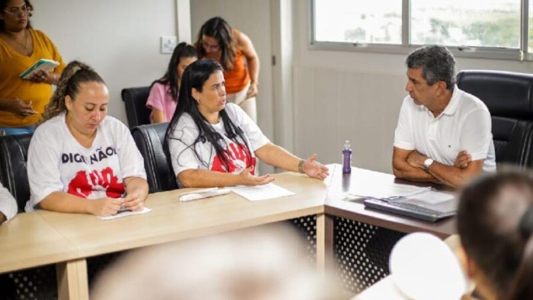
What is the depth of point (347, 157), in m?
3.10
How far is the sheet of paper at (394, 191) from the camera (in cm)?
278.7
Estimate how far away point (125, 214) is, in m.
2.56
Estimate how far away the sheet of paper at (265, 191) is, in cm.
285.0
